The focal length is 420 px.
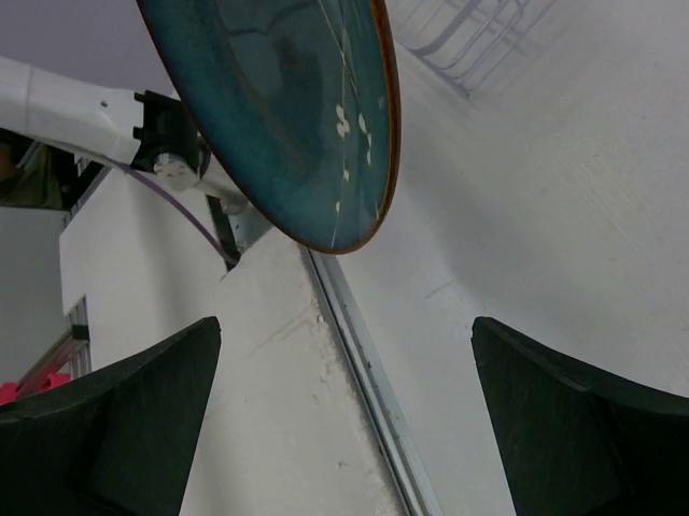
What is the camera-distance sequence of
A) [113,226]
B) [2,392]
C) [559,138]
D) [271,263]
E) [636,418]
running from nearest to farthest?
[636,418], [559,138], [271,263], [113,226], [2,392]

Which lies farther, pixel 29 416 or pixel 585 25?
pixel 585 25

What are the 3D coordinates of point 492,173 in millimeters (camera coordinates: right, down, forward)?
(129, -79, 382)

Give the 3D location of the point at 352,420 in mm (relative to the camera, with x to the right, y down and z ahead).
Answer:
(3, 156, 412)

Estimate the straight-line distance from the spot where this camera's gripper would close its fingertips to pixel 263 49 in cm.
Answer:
14.7

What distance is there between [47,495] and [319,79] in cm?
16.8

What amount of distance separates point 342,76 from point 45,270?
2159 mm

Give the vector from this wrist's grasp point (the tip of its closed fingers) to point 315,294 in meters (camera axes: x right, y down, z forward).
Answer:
(-0.036, 0.013, 0.323)

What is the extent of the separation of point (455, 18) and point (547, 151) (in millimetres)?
187

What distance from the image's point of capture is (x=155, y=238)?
69.7cm

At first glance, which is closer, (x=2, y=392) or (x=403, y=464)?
(x=403, y=464)

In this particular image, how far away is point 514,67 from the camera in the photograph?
0.389 metres

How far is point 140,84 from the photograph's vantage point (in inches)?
28.50

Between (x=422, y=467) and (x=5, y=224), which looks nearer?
(x=422, y=467)

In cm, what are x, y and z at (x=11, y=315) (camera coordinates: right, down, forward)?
(-137.1, 22.1, 169.5)

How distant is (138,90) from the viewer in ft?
2.396

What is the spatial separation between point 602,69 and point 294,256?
1.147 ft

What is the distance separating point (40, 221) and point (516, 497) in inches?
90.51

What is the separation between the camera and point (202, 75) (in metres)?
0.243

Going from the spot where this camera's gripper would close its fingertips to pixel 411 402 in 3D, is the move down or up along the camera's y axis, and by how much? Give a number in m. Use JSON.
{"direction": "down", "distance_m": 0.106}

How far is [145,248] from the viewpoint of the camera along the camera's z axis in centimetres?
70.9

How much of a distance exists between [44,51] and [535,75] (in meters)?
0.687

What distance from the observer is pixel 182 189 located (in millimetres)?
497

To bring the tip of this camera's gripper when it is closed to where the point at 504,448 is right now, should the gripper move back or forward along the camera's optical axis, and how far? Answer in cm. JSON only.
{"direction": "back", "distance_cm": 2.9}

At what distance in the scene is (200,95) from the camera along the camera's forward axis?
252mm

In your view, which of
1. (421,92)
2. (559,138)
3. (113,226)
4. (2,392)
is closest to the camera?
(559,138)

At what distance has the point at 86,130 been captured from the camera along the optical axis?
1.337ft
